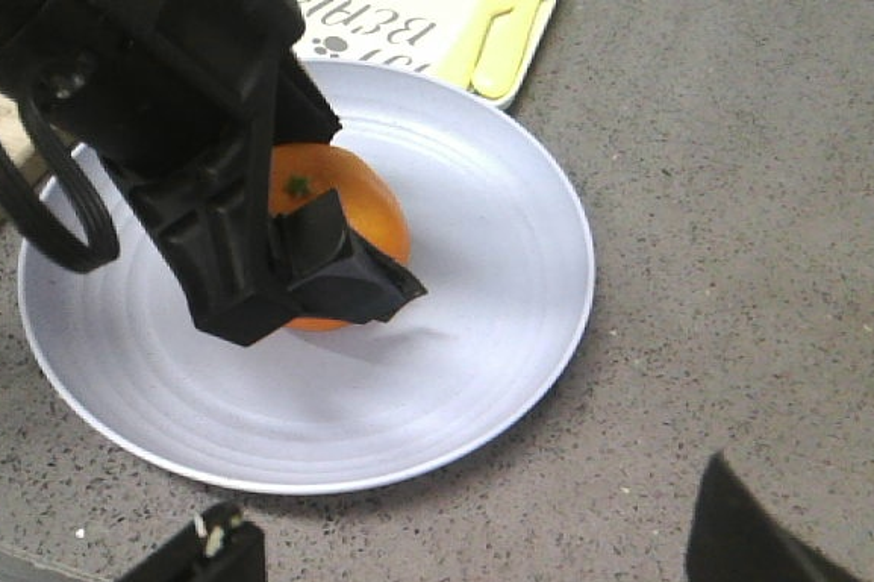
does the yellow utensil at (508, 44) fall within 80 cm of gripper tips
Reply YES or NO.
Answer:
YES
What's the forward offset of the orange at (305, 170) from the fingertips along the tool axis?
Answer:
0.185 m
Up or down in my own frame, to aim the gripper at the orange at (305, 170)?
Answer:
up
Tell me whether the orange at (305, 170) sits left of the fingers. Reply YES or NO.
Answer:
YES
